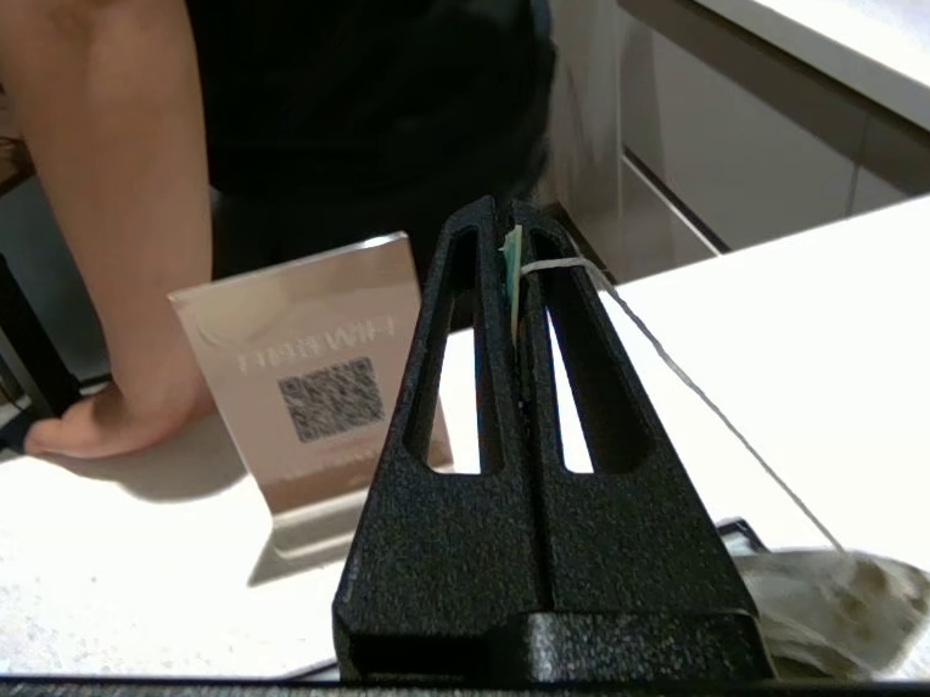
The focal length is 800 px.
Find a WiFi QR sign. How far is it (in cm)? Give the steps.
Position in the image: (331, 394)
Edge pixels: (289, 412), (377, 388)
Apparent span = √((377 - 289)² + (412 - 388)²) = 91 px
Actual span ≈ 4.3 cm
Distance = focal length × actual span / apparent span = 800 × 4.3 / 91 = 37.8 cm
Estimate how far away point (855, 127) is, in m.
0.791
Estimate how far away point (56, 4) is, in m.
0.350
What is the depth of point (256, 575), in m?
0.397
